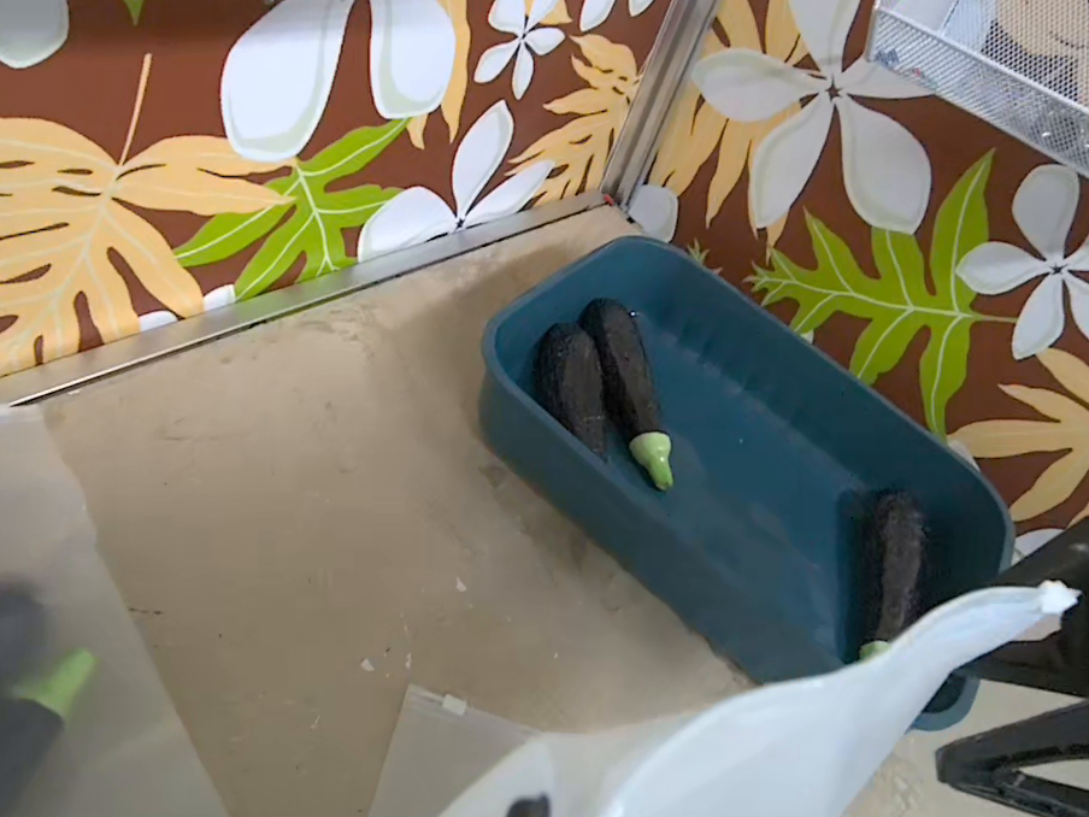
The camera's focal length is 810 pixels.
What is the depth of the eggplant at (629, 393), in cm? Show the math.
Physical span ≈ 14.9 cm
Opposite edges: (601, 298), (658, 488)
Span in the image = √((658 - 601)² + (488 - 298)²) = 198 px
Depth = focal length × physical span / span in the image = 810 × 14.9 / 198 = 61.0 cm
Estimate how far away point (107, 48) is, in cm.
41.4
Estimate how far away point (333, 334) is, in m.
0.572
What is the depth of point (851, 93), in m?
0.710
